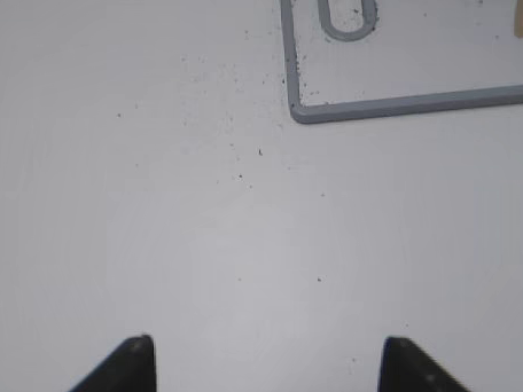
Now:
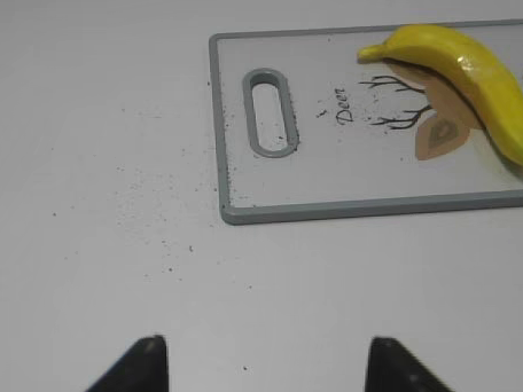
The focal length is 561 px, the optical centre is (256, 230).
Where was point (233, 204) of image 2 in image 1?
[303, 102]
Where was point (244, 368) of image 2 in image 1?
[318, 280]
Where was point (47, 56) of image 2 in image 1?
out of view
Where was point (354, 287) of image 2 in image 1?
[434, 194]
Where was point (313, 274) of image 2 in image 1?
[390, 181]
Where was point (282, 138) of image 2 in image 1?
[358, 11]
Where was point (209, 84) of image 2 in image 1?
out of view
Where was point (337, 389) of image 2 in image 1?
[412, 303]
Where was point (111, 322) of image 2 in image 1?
[186, 233]
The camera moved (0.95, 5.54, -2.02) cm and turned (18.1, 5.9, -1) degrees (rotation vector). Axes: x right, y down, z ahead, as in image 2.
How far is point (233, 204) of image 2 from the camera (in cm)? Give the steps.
In image 1: (303, 102)
Lens distortion: small
Corrected for the turn = (303, 102) rotated by (-18.1, -5.9, 1) degrees = (245, 282)
Parallax in y = 282 − 204 = 78 px
Pixels from centre = 282 − 230 = 52 px
Depth = (focal length × move down − pixels from centre × move ahead) / parallax = (561 × 5.54 − 52 × (-2.02)) / 78 = (3107.94 − (-105.04)) / 78 = 3212.98 / 78 = 41.2 cm
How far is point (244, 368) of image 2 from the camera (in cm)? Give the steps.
In image 1: (318, 280)
Lens distortion: small
Corrected for the turn = (318, 280) rotated by (-18.1, -5.9, 1) degrees = (260, 470)
Parallax in y = 470 − 368 = 102 px
Pixels from centre = 470 − 230 = 240 px
Depth = (focal length × move down − pixels from centre × move ahead) / parallax = (561 × 5.54 − 240 × (-2.02)) / 102 = (3107.94 − (-484.8)) / 102 = 3592.74 / 102 = 35.2 cm
